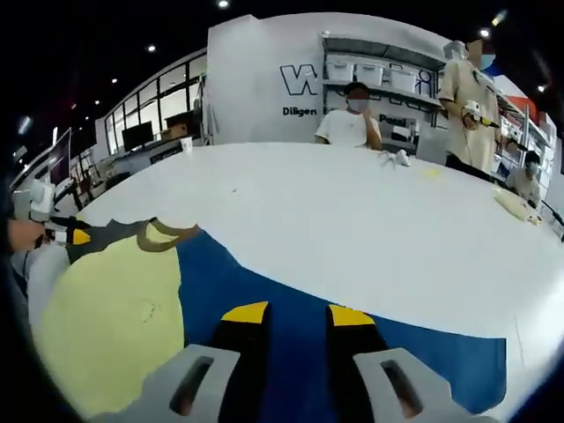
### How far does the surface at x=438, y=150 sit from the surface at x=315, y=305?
About 2.13 m

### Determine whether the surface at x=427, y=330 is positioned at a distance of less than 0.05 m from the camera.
No

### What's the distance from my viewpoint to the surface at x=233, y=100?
About 2.20 m

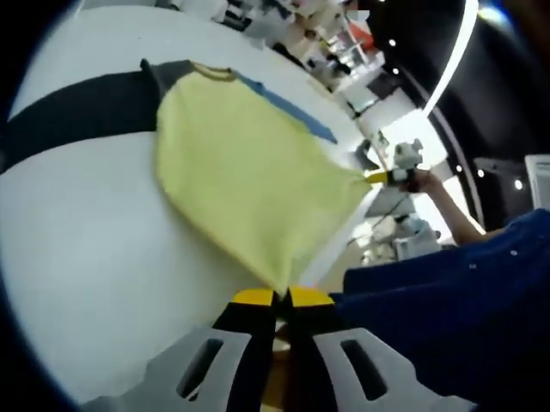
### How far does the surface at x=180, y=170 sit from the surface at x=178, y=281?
About 0.10 m

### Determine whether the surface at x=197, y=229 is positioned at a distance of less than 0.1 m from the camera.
No

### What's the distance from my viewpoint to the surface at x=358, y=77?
About 3.67 m

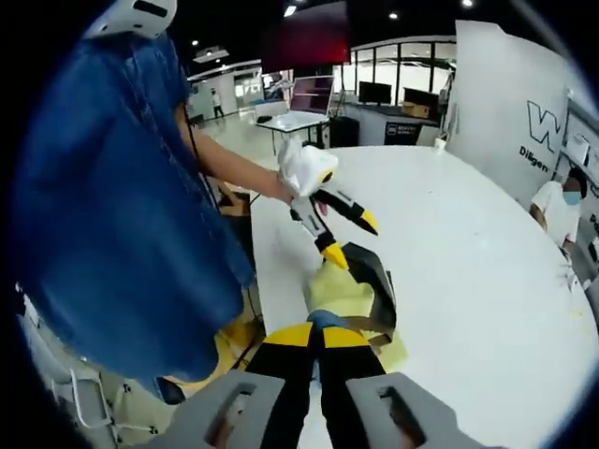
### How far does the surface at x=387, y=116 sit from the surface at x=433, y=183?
About 1.84 m

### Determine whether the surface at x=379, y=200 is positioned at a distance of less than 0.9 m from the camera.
Yes

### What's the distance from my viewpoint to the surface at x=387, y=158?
About 0.82 m

